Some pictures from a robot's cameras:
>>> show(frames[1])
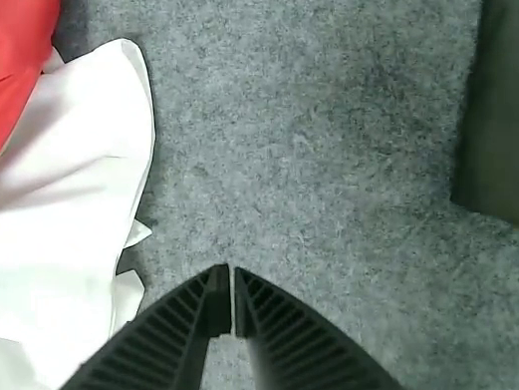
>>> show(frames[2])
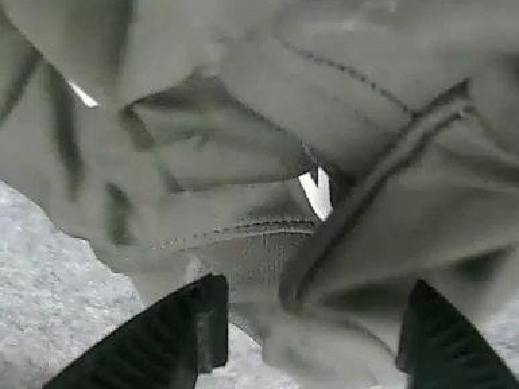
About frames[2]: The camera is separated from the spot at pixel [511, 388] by 3.6 in.
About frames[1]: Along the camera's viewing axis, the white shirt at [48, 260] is 9.3 in out.
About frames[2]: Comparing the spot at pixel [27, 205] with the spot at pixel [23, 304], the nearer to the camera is the spot at pixel [27, 205].
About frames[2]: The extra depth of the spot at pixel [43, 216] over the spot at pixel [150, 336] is 3.2 in.
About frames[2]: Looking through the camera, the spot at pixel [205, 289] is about 4.9 in away.
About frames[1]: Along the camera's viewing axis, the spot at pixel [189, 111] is 10.7 in out.
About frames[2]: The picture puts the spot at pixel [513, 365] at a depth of 8.3 in.
